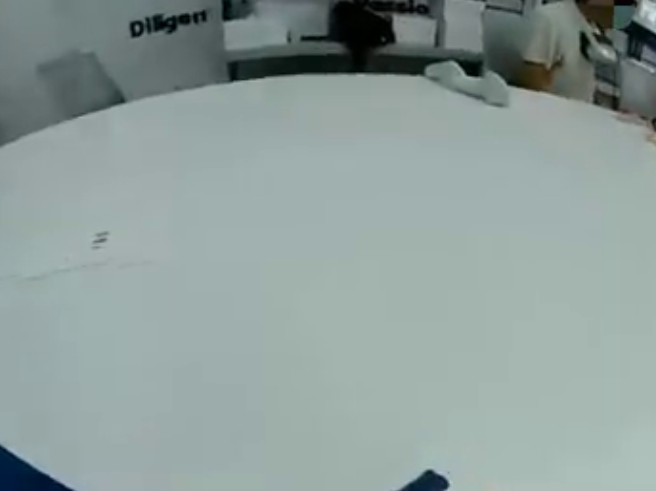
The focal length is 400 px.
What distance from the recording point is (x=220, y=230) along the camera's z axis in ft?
0.946

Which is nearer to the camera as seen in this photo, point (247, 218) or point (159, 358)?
point (159, 358)

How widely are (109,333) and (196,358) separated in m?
0.062

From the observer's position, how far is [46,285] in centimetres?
24.7

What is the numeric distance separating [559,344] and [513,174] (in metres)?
0.237

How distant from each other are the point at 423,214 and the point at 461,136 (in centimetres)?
22.4

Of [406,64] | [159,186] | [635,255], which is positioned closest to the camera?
[635,255]

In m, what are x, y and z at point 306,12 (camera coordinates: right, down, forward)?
(-0.098, -1.266, 1.896)

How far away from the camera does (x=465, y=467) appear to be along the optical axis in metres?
0.140

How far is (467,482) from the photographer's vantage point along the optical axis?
0.134 m

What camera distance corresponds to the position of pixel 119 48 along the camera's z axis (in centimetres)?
198.4

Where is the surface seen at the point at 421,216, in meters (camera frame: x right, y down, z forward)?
(0.070, -0.023, 0.301)

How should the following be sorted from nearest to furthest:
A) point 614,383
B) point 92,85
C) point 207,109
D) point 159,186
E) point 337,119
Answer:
point 614,383 → point 159,186 → point 337,119 → point 207,109 → point 92,85

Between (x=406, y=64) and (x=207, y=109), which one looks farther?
(x=406, y=64)

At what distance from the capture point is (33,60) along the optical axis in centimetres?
172.6

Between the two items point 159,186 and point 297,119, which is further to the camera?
point 297,119

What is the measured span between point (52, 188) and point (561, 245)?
1.739ft

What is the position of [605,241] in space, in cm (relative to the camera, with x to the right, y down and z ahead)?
(23.8, -1.8, 29.1)

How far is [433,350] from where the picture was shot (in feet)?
0.633

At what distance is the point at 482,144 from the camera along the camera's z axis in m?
0.456

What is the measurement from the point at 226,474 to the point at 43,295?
203mm

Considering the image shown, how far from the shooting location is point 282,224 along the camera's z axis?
0.293 meters

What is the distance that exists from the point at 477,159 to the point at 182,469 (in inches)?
15.60
